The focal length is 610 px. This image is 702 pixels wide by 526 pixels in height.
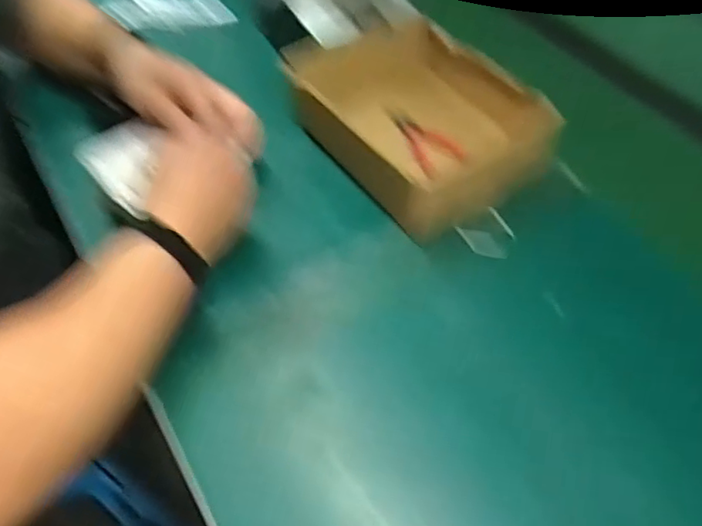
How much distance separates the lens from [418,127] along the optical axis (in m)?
0.641

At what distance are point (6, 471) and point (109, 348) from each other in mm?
85

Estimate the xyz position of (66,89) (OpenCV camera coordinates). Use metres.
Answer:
(-0.319, -0.195, 0.687)

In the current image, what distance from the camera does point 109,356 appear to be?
14.69 inches

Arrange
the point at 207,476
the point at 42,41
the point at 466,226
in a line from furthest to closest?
the point at 42,41 > the point at 466,226 > the point at 207,476

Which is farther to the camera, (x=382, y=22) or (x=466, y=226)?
(x=382, y=22)

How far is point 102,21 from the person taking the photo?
60.9 centimetres

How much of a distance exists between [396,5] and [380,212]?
0.239 metres

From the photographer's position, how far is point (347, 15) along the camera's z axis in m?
0.644

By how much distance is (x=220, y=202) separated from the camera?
1.672 ft

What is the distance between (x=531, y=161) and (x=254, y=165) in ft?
0.870

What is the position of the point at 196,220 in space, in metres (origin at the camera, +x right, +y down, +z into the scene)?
(-0.124, -0.034, 0.491)

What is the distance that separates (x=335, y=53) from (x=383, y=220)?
8.12 inches

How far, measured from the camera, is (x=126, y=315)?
38.6cm

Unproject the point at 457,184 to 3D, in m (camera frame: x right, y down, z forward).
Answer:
(0.095, -0.069, 0.542)

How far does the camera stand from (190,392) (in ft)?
1.597

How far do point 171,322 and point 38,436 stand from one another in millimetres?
112

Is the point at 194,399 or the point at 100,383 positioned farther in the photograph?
the point at 194,399

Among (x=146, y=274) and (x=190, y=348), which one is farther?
(x=190, y=348)

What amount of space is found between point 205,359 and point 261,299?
0.066m

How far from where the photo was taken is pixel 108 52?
574 millimetres

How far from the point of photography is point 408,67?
651mm

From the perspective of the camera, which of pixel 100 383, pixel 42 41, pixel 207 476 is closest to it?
pixel 100 383
